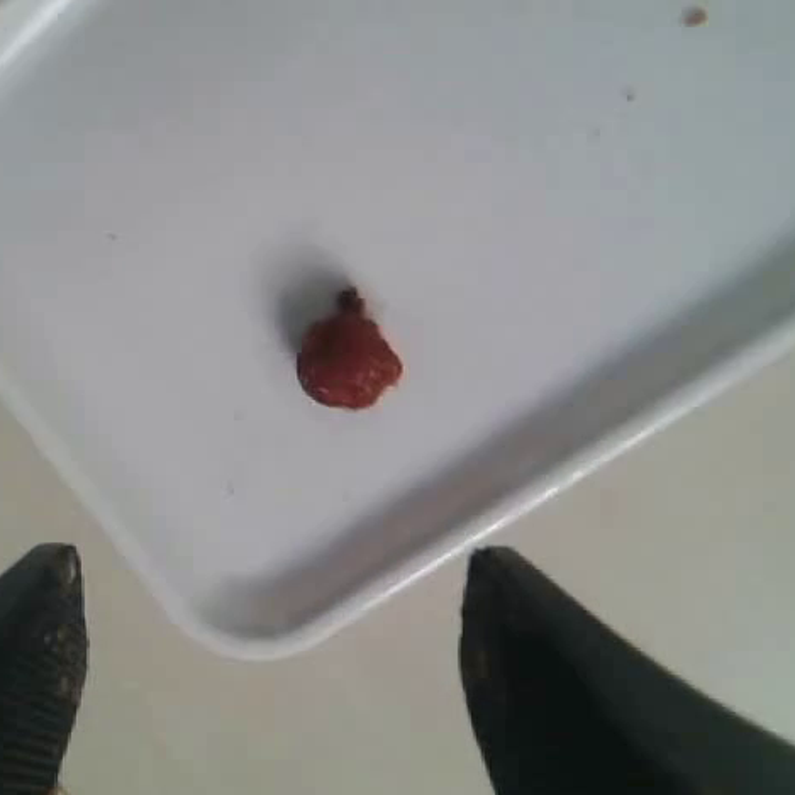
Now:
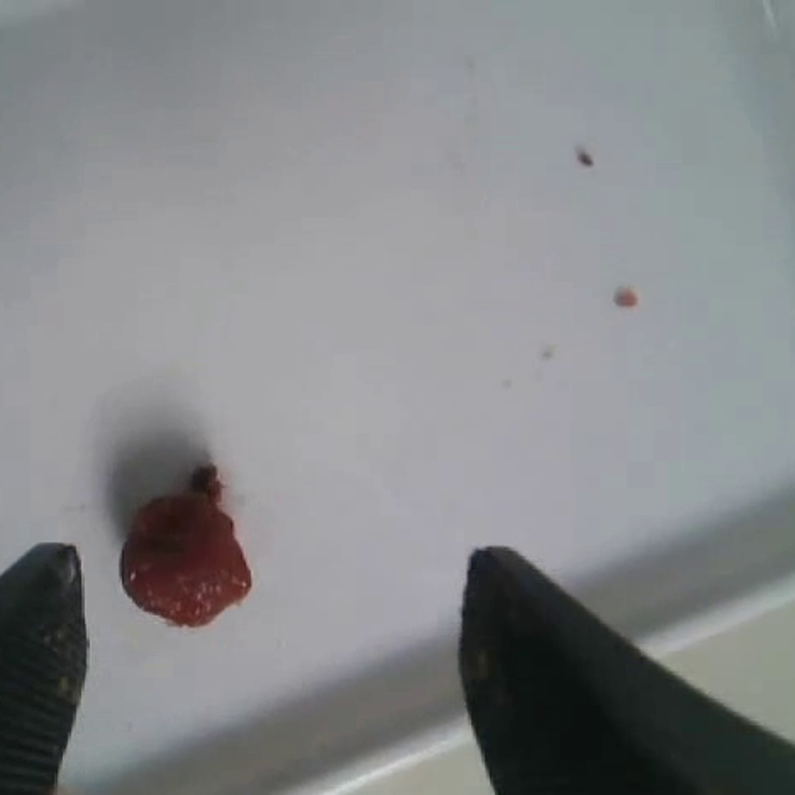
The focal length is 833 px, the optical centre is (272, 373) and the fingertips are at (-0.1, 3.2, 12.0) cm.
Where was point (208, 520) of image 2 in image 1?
[357, 327]
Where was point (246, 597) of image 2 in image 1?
[400, 378]
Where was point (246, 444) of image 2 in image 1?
[378, 265]
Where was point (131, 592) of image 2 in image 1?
[308, 391]
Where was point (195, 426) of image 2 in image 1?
[336, 259]
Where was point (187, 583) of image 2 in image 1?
[350, 376]
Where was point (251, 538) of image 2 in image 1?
[395, 332]
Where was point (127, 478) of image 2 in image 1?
[289, 309]
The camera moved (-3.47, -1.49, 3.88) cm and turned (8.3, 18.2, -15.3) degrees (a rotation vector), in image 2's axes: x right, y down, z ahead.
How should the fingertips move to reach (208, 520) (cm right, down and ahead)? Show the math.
Match in image 1: (357, 327)
Lens distortion: small
Without the rotation = (357, 327) rotated by (-8.3, -18.2, 15.3) degrees = (85, 436)
Shift in x = 85 − 208 = -123 px
Pixels from centre = 85 − 272 = -187 px
Depth = (focal length × move right − pixels from centre × move ahead) / shift = (833 × (-3.47) − (-187) × 3.88) / (-123) = (-2890.51 − (-725.56)) / (-123) = -2164.95 / (-123) = 17.6 cm
Right of the camera = (x − centre x) × depth / focal length = (208 − 272) × 17.6 / 833 = -1.4 cm
Down from the camera = (y − centre y) × depth / focal length = (520 − 373) × 17.6 / 833 = 3.1 cm
Offset = (right, down, depth) − fingertips = (-1.4, 3.1, 17.6) − (-0.1, 3.2, 12.0) = (-1.3, -0.1, 5.6) cm
Between the fingers? no
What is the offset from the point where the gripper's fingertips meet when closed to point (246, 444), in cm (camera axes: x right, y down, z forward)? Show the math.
Match in image 1: (378, 265)
Lens distortion: small
Without the rotation = (378, 265) rotated by (-8.3, -18.2, 15.3) degrees = (123, 382)
Shift in x = 123 − 246 = -123 px
Pixels from centre = 123 − 272 = -149 px
Depth = (focal length × move right − pixels from centre × move ahead) / shift = (833 × (-3.47) − (-149) × 3.88) / (-123) = (-2890.51 − (-578.12)) / (-123) = -2312.39 / (-123) = 18.8 cm
Right of the camera = (x − centre x) × depth / focal length = (246 − 272) × 18.8 / 833 = -0.6 cm
Down from the camera = (y − centre y) × depth / focal length = (444 − 373) × 18.8 / 833 = 1.6 cm
Offset = (right, down, depth) − fingertips = (-0.6, 1.6, 18.8) − (-0.1, 3.2, 12.0) = (-0.5, -1.6, 6.8) cm
Between the fingers? no
